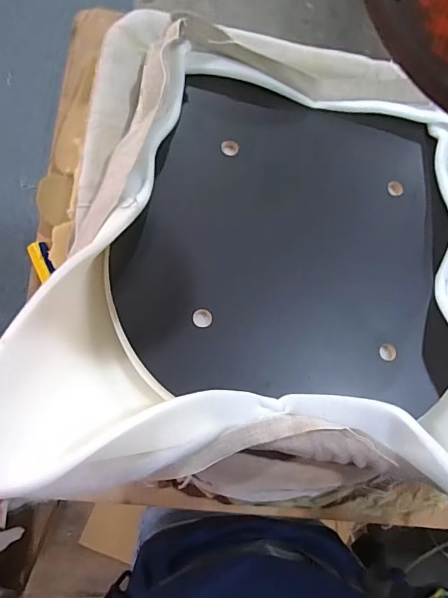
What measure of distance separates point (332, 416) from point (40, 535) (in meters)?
1.261

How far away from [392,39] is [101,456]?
13.41 inches

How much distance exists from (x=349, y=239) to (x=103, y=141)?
0.323 m

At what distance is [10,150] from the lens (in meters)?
1.654

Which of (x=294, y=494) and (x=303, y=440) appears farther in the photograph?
(x=294, y=494)

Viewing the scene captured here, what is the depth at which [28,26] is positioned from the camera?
177.4 cm

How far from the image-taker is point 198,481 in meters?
0.482

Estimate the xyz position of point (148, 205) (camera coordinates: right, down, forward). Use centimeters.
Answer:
(-8.2, -9.6, 48.4)

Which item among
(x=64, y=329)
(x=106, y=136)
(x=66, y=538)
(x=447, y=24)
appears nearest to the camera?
(x=447, y=24)

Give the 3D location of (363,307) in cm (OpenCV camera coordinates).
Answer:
(16.9, 1.8, 50.1)

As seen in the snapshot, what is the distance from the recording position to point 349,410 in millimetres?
424

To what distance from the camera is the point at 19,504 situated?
123.6 centimetres

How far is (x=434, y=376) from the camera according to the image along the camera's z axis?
18.83 inches

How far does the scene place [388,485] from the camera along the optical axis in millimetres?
567

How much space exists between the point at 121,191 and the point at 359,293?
0.977 feet

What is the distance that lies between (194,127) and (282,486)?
447 mm

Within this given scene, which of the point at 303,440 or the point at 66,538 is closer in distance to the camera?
the point at 303,440

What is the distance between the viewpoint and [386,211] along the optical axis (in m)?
0.550

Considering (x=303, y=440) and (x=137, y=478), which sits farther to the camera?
(x=303, y=440)

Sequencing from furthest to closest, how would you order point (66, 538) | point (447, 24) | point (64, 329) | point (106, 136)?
point (66, 538) → point (106, 136) → point (64, 329) → point (447, 24)

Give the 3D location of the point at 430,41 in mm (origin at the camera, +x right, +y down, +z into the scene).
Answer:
(68, -82, 146)

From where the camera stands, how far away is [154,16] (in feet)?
1.915

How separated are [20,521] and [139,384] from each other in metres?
1.144
